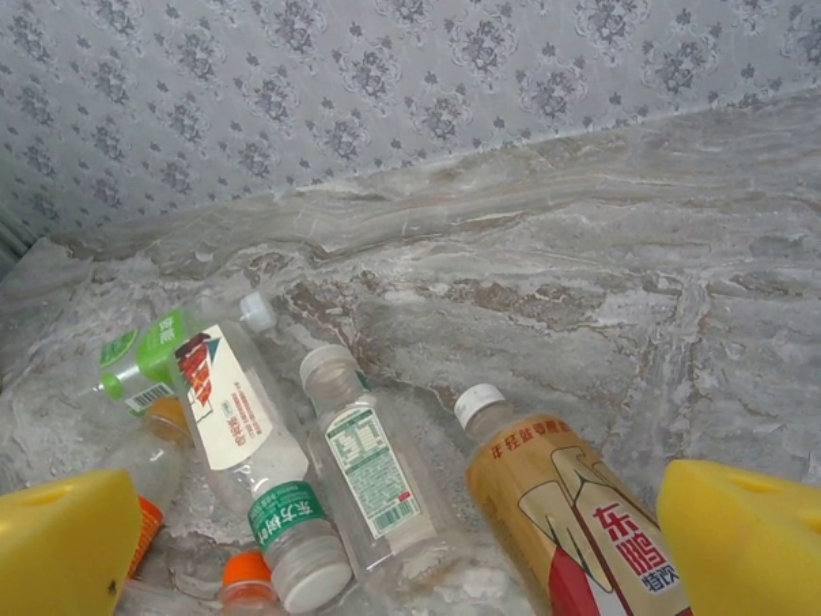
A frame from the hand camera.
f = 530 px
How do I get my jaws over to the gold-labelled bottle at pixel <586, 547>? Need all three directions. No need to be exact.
Right by 0.08 m / down by 0.12 m / forward by 0.08 m.
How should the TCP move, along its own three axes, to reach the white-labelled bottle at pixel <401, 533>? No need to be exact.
Right by 0.00 m / down by 0.14 m / forward by 0.11 m.
